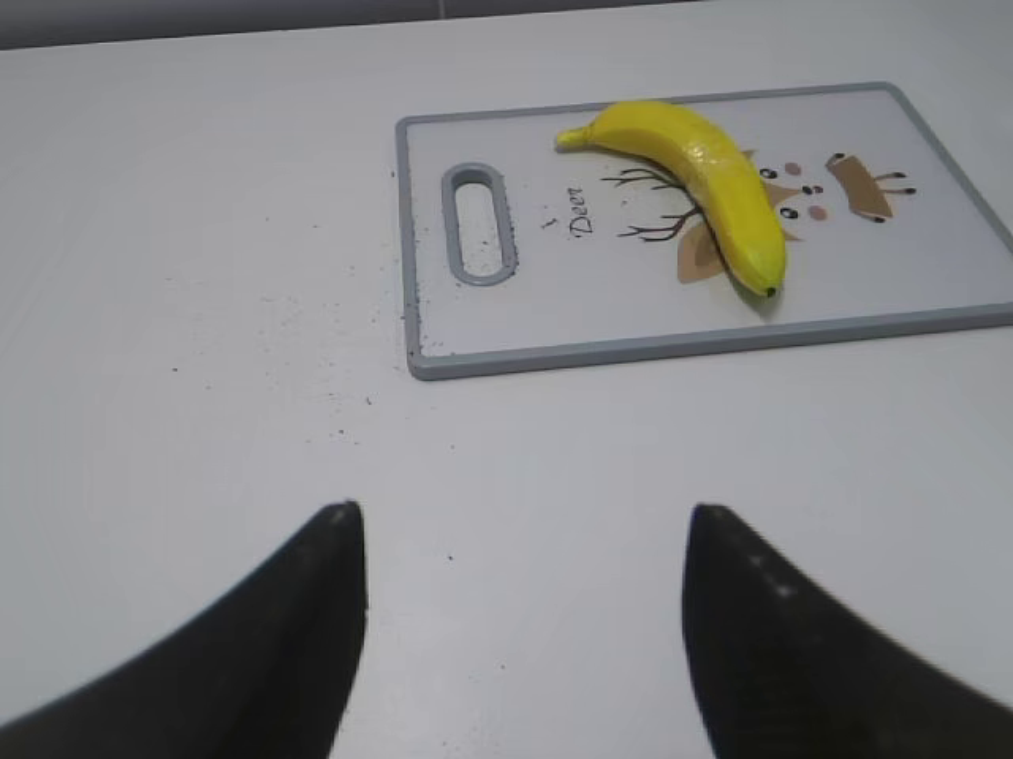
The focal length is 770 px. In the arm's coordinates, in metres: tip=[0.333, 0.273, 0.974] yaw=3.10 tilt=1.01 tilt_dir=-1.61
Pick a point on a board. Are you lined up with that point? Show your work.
Board: at (633, 309)
Spot straight below the gripper: below the picture
Offset right in the picture ≈ 0.062 m
Offset up in the picture ≈ 0.236 m
Picture right, in the arm's axes = (cos(yaw), sin(yaw)) = (cos(3.10), sin(3.10)) = (-0.999, 0.042)
Picture up, in the arm's axes = (-sin(yaw), cos(yaw)) = (-0.042, -0.999)
Move = offset right × picture right + offset up × picture up = 0.062 × (-0.999, 0.042) + 0.236 × (-0.042, -0.999) = (-0.072, -0.233) m
New position = tip + move = (0.333, 0.273) + (-0.072, -0.233) = (0.261, 0.040) m
Length of the move = √((-0.072)² + (-0.233)²) = 0.244 m
Lined up (within 0.02 m)? 0.244 ≥ 0.02, so no
